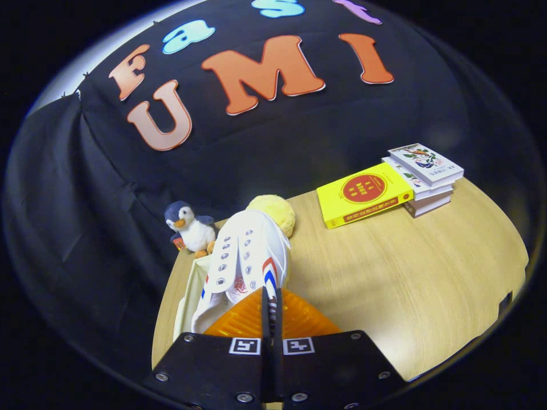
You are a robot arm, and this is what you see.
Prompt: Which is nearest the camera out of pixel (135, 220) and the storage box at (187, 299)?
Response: storage box at (187, 299)

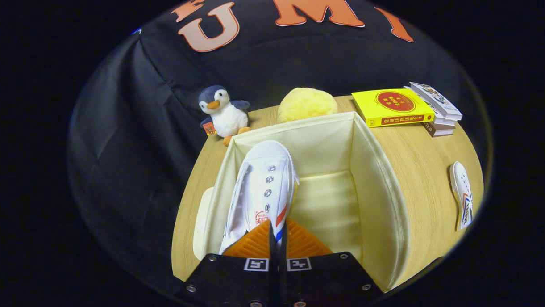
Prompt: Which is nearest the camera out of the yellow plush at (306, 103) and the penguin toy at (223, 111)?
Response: yellow plush

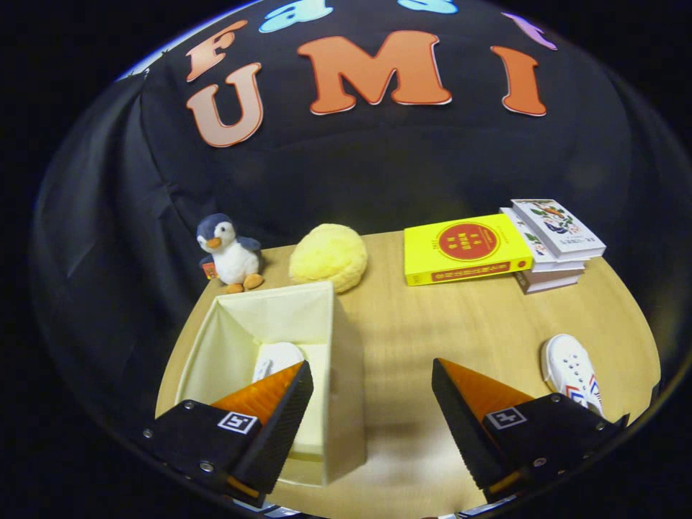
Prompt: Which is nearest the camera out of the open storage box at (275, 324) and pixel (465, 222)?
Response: open storage box at (275, 324)

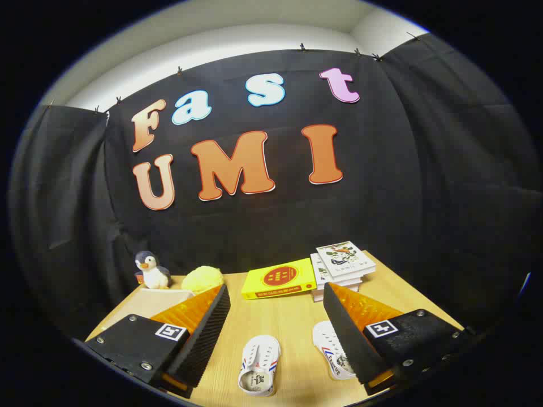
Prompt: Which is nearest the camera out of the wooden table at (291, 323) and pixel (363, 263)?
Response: wooden table at (291, 323)

